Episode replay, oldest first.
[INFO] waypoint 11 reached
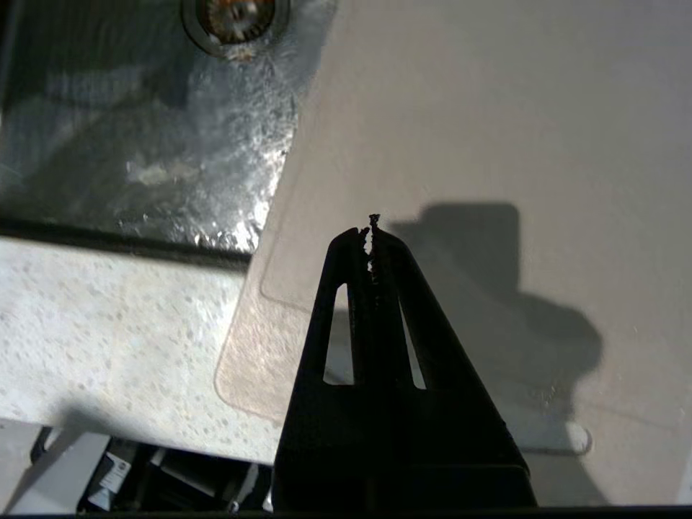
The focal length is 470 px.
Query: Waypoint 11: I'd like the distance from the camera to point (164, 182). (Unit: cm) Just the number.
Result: 45.8
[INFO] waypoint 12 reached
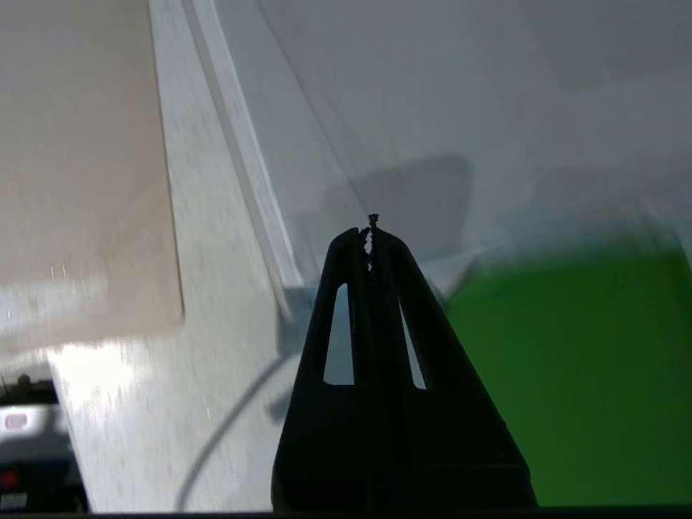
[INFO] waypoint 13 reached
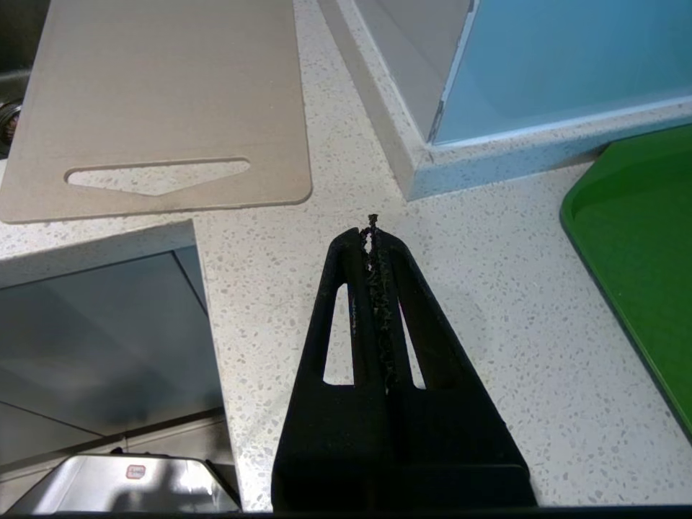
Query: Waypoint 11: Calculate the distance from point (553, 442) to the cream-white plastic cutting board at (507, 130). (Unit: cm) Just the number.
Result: 16.5
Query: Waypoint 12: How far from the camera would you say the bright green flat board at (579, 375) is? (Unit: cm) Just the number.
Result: 43.5
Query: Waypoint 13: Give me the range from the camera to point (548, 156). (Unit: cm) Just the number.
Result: 34.5
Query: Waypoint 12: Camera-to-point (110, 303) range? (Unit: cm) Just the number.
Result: 32.3
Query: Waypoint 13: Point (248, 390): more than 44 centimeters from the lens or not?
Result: No
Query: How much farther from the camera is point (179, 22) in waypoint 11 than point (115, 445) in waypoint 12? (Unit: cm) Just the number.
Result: 15.3
